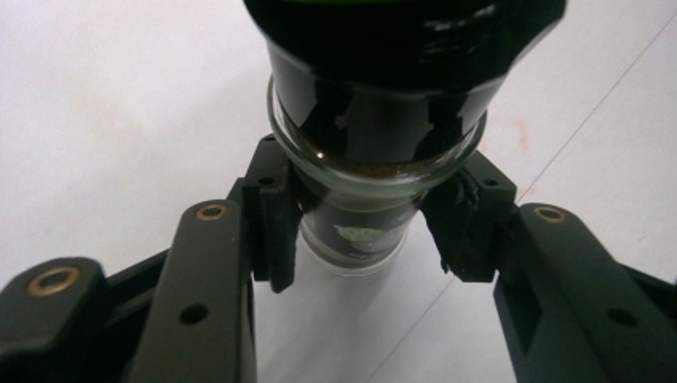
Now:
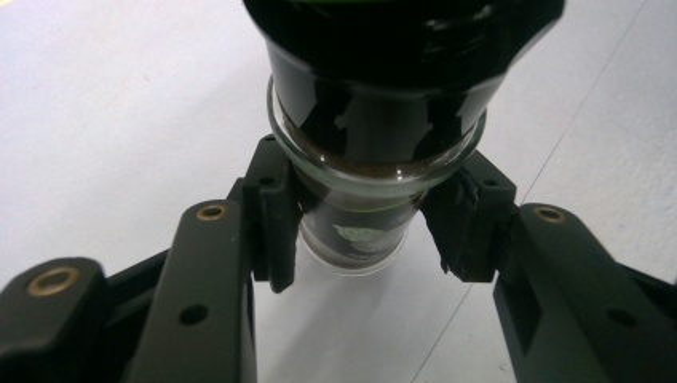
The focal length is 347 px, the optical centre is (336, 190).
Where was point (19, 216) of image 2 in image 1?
out of view
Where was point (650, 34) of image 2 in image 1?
out of view
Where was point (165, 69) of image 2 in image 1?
out of view
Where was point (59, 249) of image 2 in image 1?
out of view
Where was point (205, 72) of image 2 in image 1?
out of view
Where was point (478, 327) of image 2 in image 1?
[659, 63]
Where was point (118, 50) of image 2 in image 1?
out of view
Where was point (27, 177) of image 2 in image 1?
out of view
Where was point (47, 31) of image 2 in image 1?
out of view
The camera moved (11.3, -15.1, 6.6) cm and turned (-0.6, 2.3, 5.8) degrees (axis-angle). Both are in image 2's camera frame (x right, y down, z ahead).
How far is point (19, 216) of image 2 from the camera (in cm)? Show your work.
In image 1: out of view, so can't triangulate
Estimated depth ≈ 14.9 cm
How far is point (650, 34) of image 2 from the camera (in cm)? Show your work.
In image 1: out of view, so can't triangulate
Estimated depth ≈ 22.8 cm
